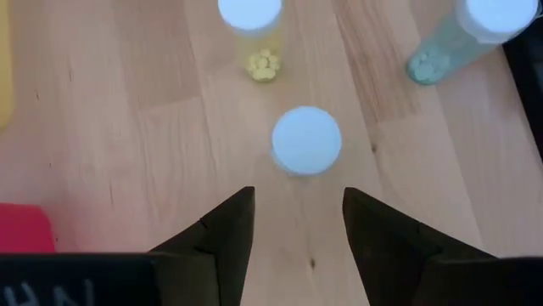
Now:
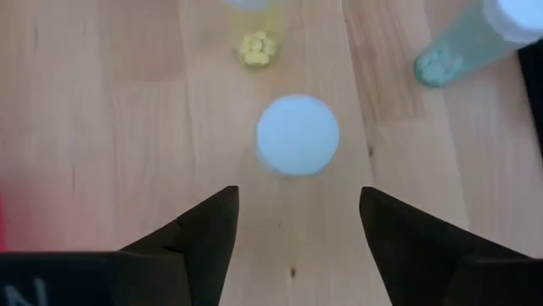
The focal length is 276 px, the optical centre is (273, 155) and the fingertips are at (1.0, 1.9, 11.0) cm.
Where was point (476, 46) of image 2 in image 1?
[457, 47]
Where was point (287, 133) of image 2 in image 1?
[296, 138]
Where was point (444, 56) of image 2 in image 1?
[432, 57]
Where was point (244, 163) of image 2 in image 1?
[261, 166]
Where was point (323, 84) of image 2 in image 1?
[325, 92]
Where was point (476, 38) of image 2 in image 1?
[456, 41]
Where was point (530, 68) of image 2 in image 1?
[516, 60]
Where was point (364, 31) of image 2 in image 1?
[358, 41]
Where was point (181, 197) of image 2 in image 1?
[205, 201]
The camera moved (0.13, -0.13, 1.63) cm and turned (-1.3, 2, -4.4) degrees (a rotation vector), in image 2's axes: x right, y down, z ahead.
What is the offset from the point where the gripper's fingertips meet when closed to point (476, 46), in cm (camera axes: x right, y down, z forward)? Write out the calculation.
Match in image 1: (457, 47)
Lens distortion: small
With the camera's turn undone = (457, 47) rotated by (1.3, -2, 4.4) degrees = (453, 56)
Shift in x = 453 - 476 = -23 px
Pixels from centre = 453 - 273 = 180 px
Depth = (focal length × move right - pixels from centre × move ahead) / shift = (276 × 0.13 - 180 × 1.63) / (-23) = (35.88 - 293.4) / (-23) = -257.52 / (-23) = 11.2 cm
Right of the camera = (x - centre x) × depth / focal length = (476 - 273) × 11.2 / 276 = 8.2 cm
Down from the camera = (y - centre y) × depth / focal length = (46 - 155) × 11.2 / 276 = -4.4 cm
From the fingertips = (right, down, depth) - fingertips = (8.2, -4.4, 11.2) - (1.0, 1.9, 11.0) = (7.2, -6.3, 0.2) cm
Would closing now pinch that exact spot? no
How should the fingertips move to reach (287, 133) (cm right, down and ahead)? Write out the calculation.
Match in image 1: (296, 138)
Lens distortion: small
With the camera's turn undone = (296, 138) rotated by (1.3, -2, 4.4) degrees = (288, 133)
Shift in x = 288 - 287 = 1 px, too small to triangulate
Depth ≈ 8.6 cm
Right of the camera = (x - centre x) × depth / focal length = (287 - 273) × 8.6 / 276 = 0.4 cm
Down from the camera = (y - centre y) × depth / focal length = (133 - 155) × 8.6 / 276 = -0.7 cm
From the fingertips = (right, down, depth) - fingertips = (0.4, -0.7, 8.6) - (1.0, 1.9, 11.0) = (-0.6, -2.6, -2.4) cm
Would closing now pinch that exact spot? no
